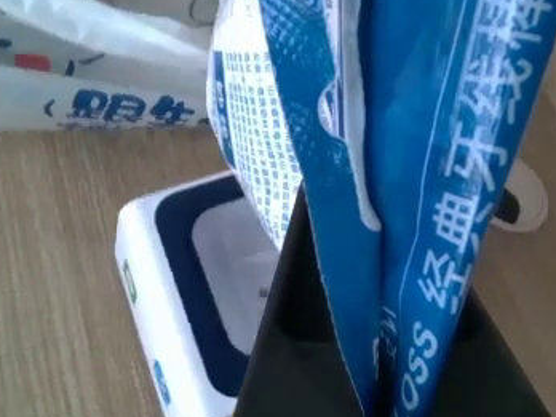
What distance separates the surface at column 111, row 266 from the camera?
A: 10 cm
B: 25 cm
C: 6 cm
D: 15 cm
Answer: B: 25 cm
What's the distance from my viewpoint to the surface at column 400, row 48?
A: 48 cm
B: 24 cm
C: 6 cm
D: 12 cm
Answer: C: 6 cm
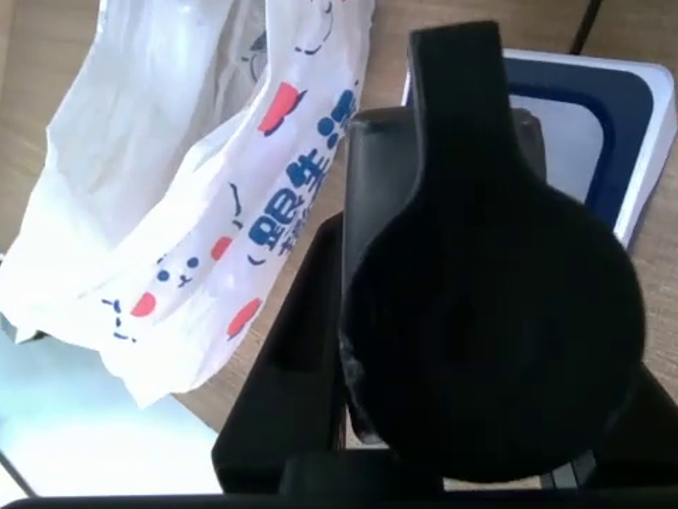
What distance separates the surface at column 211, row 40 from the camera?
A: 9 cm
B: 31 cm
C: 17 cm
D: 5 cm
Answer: B: 31 cm
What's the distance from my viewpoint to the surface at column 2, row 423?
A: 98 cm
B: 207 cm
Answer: B: 207 cm
